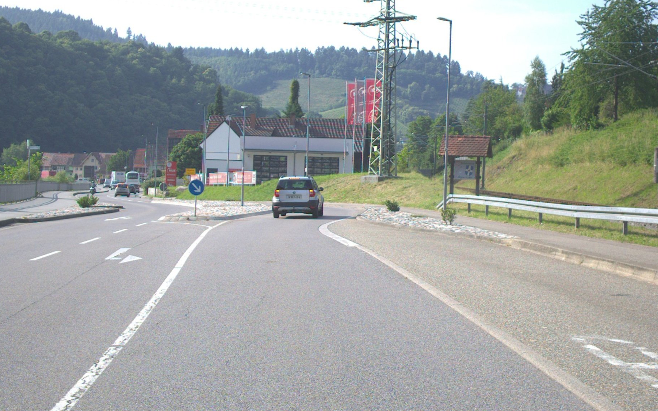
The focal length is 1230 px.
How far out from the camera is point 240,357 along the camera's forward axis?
33.8ft

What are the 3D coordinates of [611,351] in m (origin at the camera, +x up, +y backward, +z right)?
(-1.25, -10.64, 2.43)

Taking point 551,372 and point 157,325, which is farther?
point 157,325

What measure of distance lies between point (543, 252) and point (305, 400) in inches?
622

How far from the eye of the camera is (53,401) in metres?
8.35

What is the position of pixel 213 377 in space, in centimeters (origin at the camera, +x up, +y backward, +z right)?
(-130, -938, -88)

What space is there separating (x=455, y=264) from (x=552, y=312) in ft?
22.9

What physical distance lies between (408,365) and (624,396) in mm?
2073

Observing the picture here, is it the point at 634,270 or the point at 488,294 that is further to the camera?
the point at 634,270

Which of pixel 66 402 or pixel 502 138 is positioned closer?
pixel 66 402

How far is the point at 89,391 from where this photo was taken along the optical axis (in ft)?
28.5

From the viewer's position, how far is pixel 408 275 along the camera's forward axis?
1839 cm

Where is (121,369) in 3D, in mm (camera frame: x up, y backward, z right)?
(-1284, -9736, -1641)

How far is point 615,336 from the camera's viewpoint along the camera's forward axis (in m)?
11.6

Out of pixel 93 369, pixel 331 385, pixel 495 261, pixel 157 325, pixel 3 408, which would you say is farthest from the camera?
pixel 495 261

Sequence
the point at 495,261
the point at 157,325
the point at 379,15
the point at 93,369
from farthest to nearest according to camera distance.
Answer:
the point at 379,15
the point at 495,261
the point at 157,325
the point at 93,369

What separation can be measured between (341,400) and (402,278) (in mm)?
9388

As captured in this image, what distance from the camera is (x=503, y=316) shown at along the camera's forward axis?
1319cm

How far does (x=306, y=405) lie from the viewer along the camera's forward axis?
8.30 m

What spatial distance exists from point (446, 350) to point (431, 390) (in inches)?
80.8

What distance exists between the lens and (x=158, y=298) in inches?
589

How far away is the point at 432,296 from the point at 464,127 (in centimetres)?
4277

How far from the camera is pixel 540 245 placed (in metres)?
25.9
